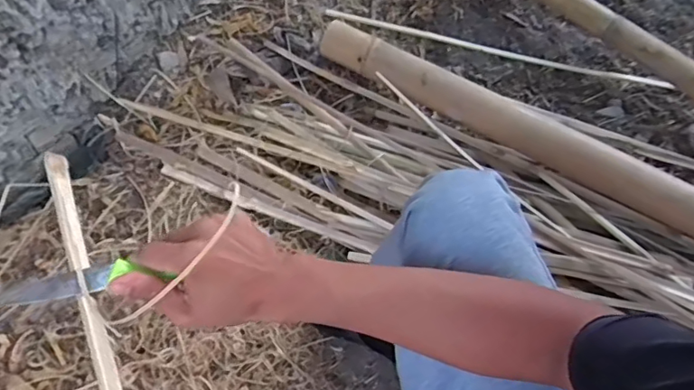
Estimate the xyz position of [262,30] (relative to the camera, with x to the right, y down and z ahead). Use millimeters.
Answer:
(-174, -343, 1138)

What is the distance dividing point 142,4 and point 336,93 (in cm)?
39.6

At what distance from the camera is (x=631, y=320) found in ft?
1.280

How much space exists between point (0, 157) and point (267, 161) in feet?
1.449

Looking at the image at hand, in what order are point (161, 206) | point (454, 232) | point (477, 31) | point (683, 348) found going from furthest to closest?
point (477, 31), point (161, 206), point (454, 232), point (683, 348)

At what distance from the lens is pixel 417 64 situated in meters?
1.033

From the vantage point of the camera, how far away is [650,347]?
35.7cm

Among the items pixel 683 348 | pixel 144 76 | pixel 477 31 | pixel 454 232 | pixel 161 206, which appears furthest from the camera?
pixel 477 31

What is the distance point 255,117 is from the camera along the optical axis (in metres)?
1.055

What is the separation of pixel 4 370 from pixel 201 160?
433 mm

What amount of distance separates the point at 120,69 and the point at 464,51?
2.341 ft

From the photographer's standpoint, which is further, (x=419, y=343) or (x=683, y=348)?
(x=419, y=343)

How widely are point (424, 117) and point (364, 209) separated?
22.8 cm

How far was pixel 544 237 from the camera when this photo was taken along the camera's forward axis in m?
0.935

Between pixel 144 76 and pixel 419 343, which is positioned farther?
pixel 144 76

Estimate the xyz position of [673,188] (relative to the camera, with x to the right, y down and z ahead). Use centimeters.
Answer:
(58.3, -1.1, 92.9)

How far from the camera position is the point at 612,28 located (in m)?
1.154

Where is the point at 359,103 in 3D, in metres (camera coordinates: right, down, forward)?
(0.026, -0.191, 1.126)

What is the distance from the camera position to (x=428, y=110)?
1.104m

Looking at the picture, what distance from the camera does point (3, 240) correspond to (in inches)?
37.46

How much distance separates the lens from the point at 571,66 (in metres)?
1.201

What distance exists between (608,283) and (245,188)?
66.4 centimetres
